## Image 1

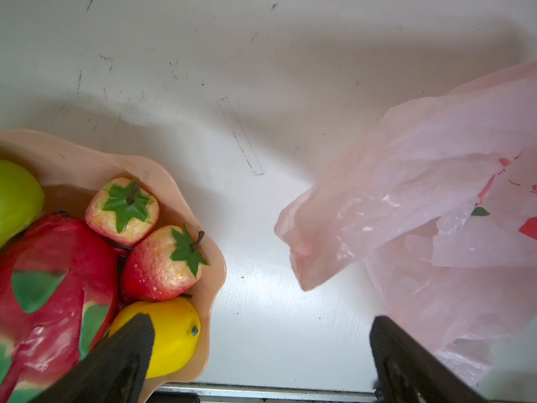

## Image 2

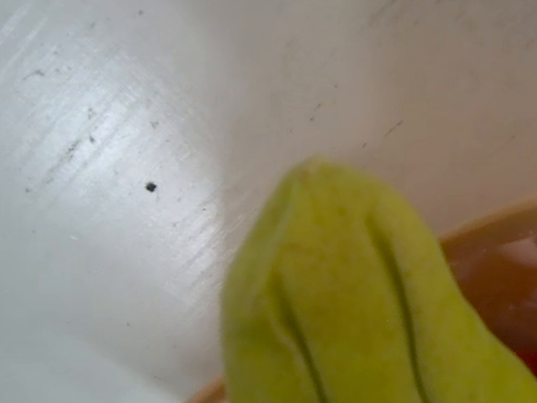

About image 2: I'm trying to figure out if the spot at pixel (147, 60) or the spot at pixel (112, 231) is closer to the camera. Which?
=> The spot at pixel (147, 60).
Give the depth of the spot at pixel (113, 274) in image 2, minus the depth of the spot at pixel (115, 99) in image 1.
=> -6 centimetres.
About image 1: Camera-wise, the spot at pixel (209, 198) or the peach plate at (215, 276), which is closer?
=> The peach plate at (215, 276).
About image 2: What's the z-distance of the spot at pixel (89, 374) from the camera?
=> 19 centimetres.
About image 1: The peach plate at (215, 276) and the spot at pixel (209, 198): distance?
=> 8 centimetres.
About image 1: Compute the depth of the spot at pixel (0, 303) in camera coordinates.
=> 14 centimetres.
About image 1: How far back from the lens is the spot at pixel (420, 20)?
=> 29 centimetres.
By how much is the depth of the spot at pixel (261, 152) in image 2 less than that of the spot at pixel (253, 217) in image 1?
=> 13 centimetres.
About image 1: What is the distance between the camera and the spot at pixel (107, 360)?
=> 7 centimetres.
